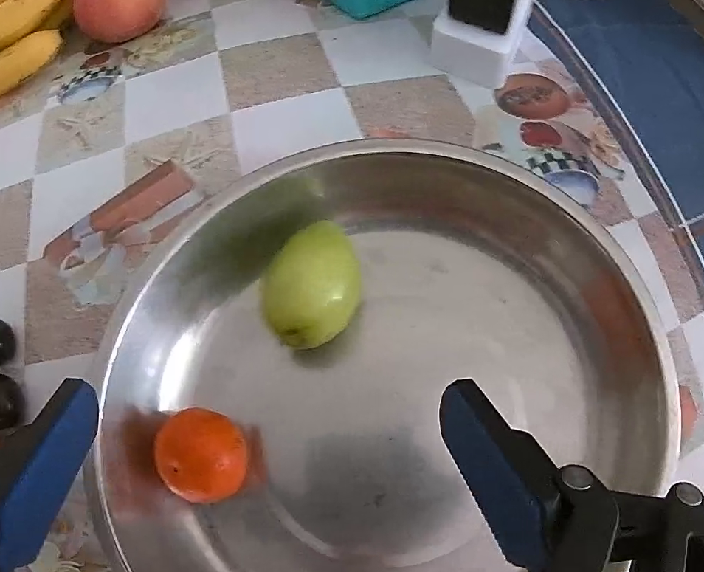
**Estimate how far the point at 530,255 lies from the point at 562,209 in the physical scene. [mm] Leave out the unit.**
26

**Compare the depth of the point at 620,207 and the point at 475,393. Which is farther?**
point at 620,207

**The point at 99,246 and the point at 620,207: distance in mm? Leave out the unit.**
277

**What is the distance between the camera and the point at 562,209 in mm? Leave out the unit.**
175

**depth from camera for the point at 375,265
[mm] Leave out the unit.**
200

